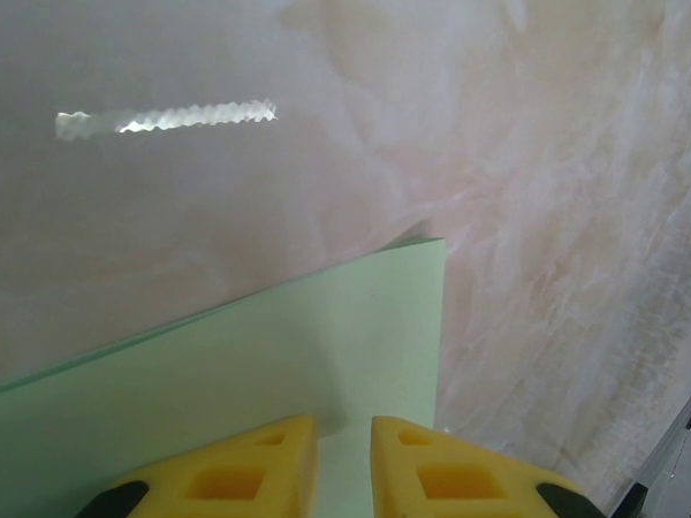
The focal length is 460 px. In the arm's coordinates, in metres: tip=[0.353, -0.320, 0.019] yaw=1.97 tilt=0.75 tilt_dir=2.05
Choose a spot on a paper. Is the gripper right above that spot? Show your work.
Paper: at (338, 344)
Where the gripper would land: (333, 430)
Error right in the picture ~ 0.001 m
Error up in the picture ~ 0.021 m
Picture right, in the arm's axes = (cos(yaw), sin(yaw)) = (cos(1.97), sin(1.97)) = (-0.389, 0.921)
Picture up, in the arm's axes = (-sin(yaw), cos(yaw)) = (-0.921, -0.389)
Move = error right * picture right + error up * picture up = 0.001 * (-0.389, 0.921) + 0.021 * (-0.921, -0.389) = (-0.020, -0.007) m
New position = tip + move = (0.353, -0.320) + (-0.020, -0.007) = (0.333, -0.327) m
Distance to move = sqrt((-0.020)**2 + (-0.007)**2) = 0.021 m
Lined up (within 0.02 m)? 0.021 >= 0.02, so no
